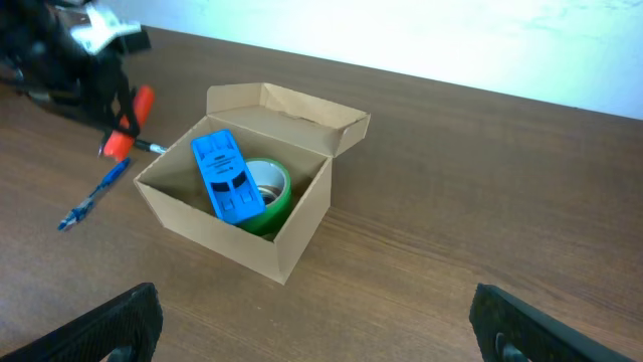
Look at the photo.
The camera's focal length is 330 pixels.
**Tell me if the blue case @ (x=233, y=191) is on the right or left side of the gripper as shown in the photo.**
left

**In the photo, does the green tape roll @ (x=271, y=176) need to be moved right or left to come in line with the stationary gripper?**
right

